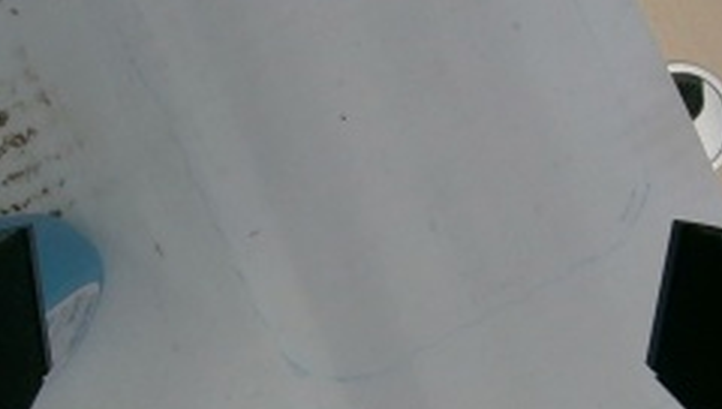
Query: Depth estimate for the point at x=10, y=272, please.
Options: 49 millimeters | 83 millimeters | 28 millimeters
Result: 83 millimeters
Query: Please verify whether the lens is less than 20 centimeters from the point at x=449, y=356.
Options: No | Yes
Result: No
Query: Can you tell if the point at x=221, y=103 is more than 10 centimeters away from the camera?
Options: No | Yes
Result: Yes
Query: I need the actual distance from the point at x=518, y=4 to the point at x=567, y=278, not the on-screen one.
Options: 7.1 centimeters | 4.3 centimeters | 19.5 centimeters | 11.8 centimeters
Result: 11.8 centimeters
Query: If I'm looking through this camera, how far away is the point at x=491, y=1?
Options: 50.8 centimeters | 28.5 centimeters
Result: 28.5 centimeters
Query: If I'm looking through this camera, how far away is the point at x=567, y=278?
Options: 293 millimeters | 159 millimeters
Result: 293 millimeters
